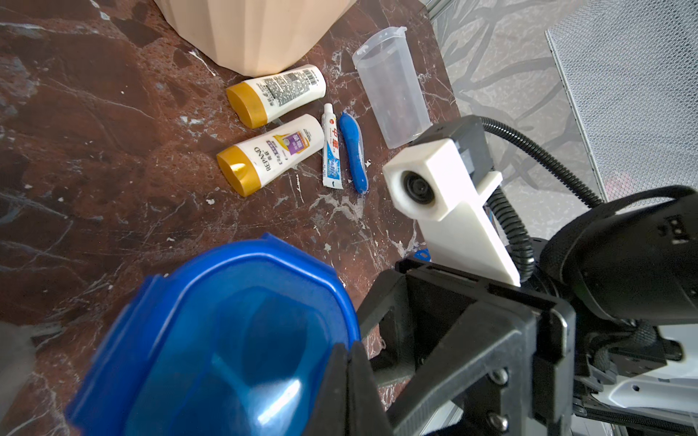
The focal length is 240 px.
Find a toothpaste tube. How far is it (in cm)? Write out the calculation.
Pixel: (331, 152)
Opposite edges: (325, 104), (333, 187)
Span in the image = √((333 − 325)² + (187 − 104)²) = 83 px
Real span ≈ 10.5 cm
Depth = focal length × real span ÷ span in the image = 240 × 10.5 ÷ 83 = 30.4 cm
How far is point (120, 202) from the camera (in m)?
0.180
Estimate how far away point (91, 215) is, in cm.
16.8
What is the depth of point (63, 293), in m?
0.153
